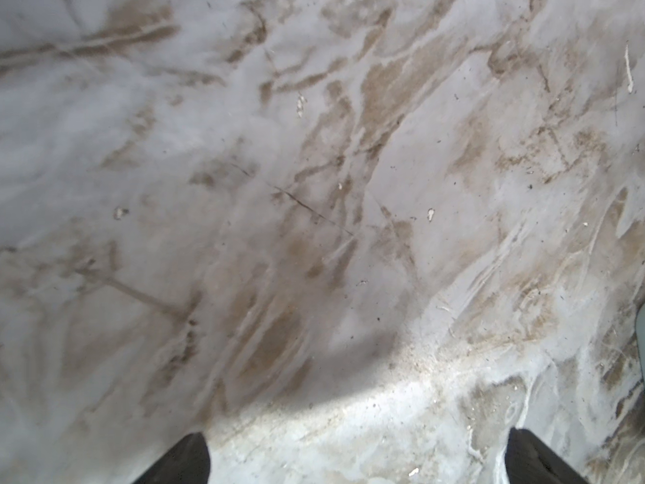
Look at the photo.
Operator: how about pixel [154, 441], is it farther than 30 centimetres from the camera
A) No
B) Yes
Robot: A
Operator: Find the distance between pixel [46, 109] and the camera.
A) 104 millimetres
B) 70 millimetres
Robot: A
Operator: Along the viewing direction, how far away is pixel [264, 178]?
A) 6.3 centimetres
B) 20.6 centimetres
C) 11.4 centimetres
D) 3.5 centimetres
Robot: C
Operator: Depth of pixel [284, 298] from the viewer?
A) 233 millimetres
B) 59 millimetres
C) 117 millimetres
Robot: C
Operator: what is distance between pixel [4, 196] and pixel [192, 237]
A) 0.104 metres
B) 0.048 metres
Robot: B
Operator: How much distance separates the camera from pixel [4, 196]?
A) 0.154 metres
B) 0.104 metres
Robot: B
